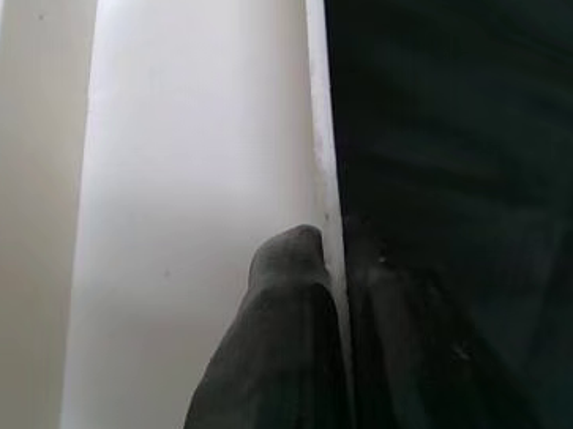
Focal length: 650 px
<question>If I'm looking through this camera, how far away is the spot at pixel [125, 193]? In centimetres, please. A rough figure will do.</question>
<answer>about 15 cm</answer>
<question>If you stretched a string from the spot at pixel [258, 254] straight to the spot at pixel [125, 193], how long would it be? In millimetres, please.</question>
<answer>about 74 mm</answer>
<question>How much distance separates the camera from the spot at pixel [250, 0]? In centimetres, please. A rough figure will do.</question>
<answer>about 17 cm</answer>
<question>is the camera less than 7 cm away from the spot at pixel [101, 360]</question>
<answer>no</answer>
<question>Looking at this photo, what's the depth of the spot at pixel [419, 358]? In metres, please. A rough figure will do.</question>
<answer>about 0.06 m</answer>
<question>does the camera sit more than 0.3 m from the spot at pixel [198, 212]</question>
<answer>no</answer>
